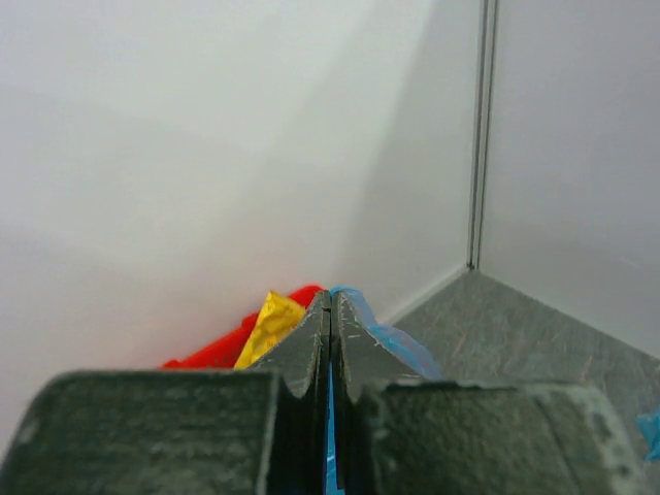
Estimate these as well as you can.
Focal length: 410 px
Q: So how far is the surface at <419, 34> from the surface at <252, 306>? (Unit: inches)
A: I get 23.7 inches.
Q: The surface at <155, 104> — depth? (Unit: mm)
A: About 530 millimetres from the camera.
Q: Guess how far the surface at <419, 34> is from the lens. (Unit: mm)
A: The depth is 758 millimetres.
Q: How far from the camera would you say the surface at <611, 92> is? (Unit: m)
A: 0.732 metres or so.
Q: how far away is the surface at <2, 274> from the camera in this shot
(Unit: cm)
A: It's 49.8 centimetres away.
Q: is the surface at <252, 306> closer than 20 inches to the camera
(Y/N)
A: N
